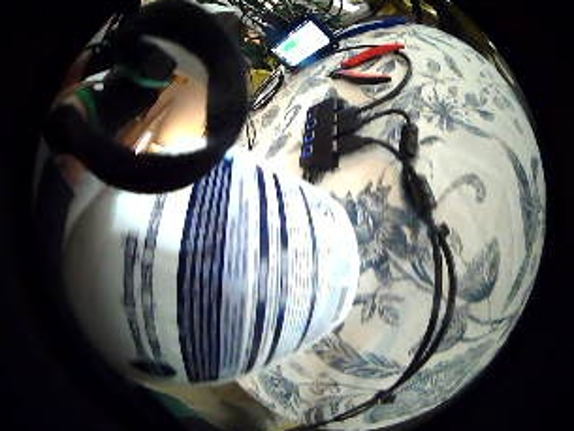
From the surface at [343, 172] to the surface at [339, 322] it is 12.0 cm.
From the camera's viewpoint, the closer of the surface at [343, 172] and the surface at [287, 81] is the surface at [343, 172].
The estimated depth of the surface at [377, 315] from the camera is 7.3 cm.
The actual distance between the surface at [341, 166] and the surface at [287, 81] is close to 31.2 cm.
Of the surface at [339, 322] and the surface at [341, 166], the one in front from the camera's view is the surface at [339, 322].
The distance between the lens and the surface at [362, 121] is 9.9 cm.
The segment joining the surface at [377, 315] and the surface at [366, 192] has a length of 8.9 cm.
The distance between the lens and the surface at [366, 192] is 9.9 cm.
